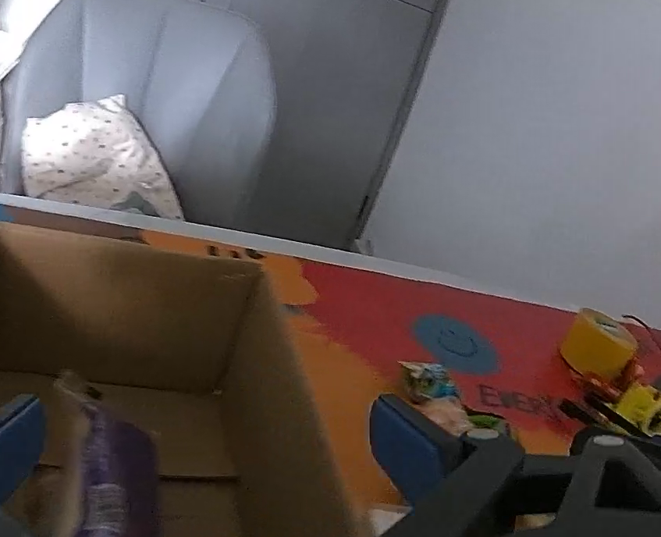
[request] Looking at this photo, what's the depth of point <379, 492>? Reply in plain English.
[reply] Point <379, 492> sits about 35.3 cm away.
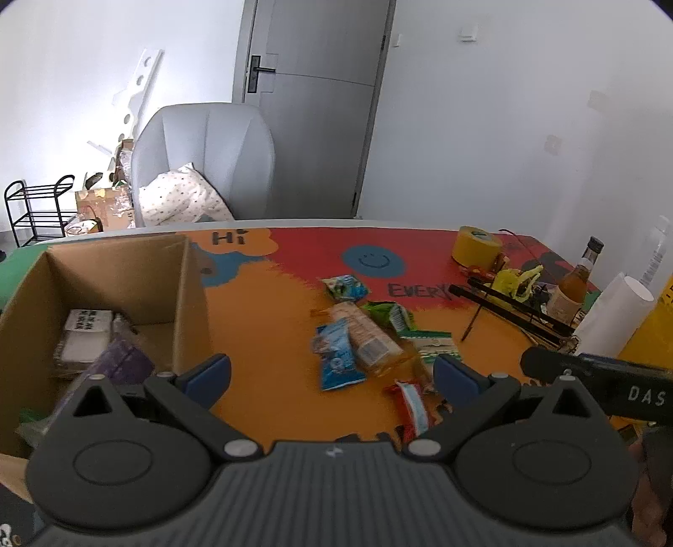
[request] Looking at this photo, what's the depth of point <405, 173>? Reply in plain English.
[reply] Point <405, 173> sits about 150.8 cm away.
